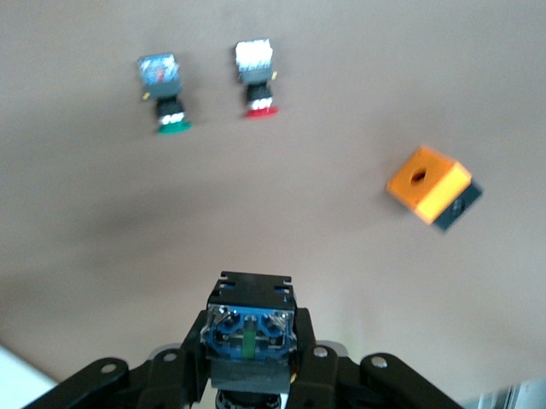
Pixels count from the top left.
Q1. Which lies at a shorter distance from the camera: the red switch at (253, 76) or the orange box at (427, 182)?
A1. the red switch

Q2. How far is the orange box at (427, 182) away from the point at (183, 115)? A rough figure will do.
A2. approximately 0.30 m

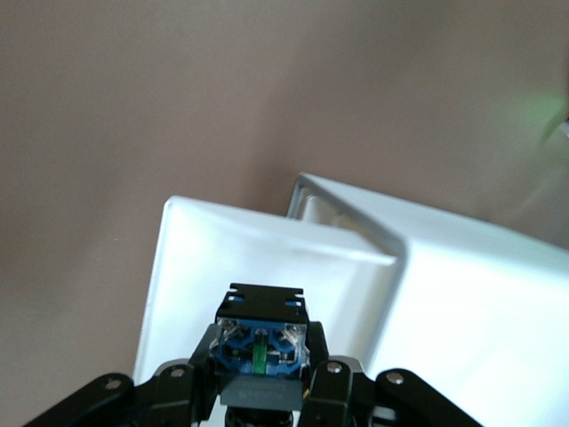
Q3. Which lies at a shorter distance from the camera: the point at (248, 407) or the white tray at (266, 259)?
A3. the point at (248, 407)

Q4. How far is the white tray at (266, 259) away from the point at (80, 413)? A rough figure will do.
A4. approximately 0.16 m

